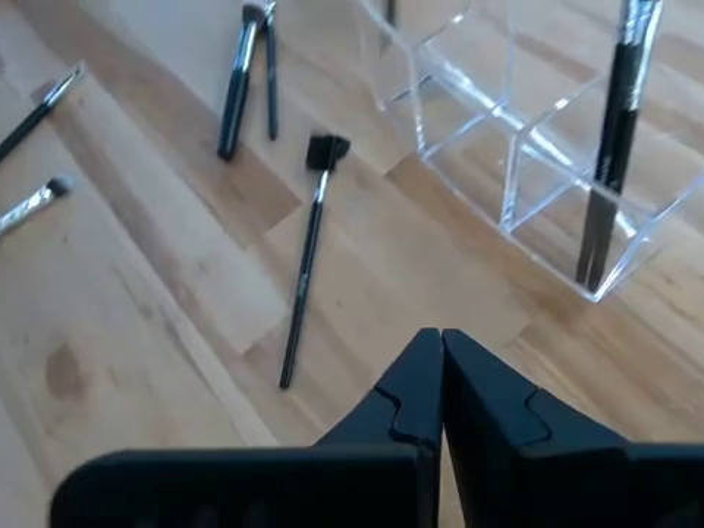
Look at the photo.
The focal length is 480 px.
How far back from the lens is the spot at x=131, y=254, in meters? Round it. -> 0.29 m.
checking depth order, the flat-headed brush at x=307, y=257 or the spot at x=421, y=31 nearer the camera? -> The flat-headed brush at x=307, y=257.
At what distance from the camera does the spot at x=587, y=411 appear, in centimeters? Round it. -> 20 cm.
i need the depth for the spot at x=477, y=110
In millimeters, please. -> 287 mm.
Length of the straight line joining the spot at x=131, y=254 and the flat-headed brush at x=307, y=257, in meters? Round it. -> 0.11 m.
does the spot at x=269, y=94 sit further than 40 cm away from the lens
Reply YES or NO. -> NO.
